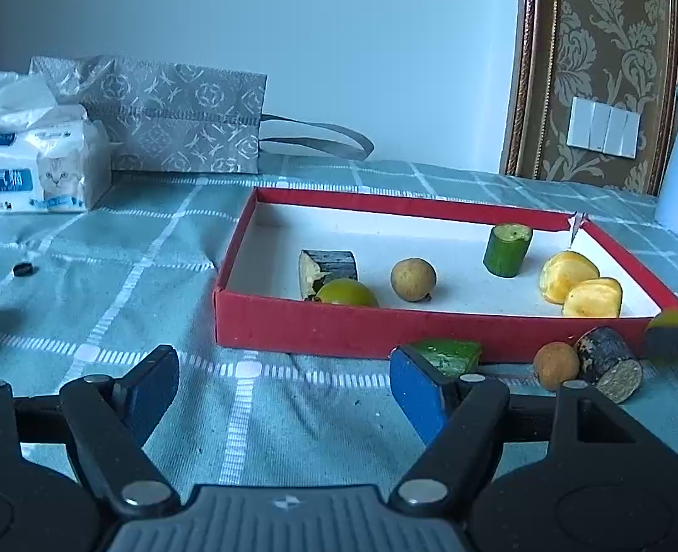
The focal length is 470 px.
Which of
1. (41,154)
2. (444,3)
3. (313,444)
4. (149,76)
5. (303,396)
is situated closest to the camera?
(313,444)

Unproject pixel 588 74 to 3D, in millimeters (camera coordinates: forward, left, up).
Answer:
(710, -463, 348)

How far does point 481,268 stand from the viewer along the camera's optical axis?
1.202 feet

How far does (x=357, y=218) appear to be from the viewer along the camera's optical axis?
405mm

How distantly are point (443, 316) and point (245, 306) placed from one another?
0.099 m

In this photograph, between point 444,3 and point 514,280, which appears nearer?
point 514,280

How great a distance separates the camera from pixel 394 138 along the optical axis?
2.655 feet

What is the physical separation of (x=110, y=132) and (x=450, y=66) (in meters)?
0.578

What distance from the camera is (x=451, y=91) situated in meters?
0.777

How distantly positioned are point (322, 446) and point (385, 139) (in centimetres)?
69.9

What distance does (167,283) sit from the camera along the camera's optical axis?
293 millimetres

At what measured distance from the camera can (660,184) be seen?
80.9cm

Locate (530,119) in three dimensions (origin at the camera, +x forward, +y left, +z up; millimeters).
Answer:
(730, -334, 258)

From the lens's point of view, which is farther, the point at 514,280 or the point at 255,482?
the point at 514,280

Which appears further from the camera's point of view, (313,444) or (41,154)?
(41,154)

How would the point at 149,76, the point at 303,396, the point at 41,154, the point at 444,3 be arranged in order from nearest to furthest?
the point at 303,396
the point at 41,154
the point at 149,76
the point at 444,3

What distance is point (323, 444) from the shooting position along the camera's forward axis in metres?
0.191

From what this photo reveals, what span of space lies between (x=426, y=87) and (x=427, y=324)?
64.9 centimetres

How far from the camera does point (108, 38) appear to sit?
67.9 centimetres

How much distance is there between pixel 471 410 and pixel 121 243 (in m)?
0.317

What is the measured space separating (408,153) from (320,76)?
20.9 centimetres

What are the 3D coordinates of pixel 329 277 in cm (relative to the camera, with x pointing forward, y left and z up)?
(26.7, 0.5, -0.1)

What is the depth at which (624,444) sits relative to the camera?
69 mm
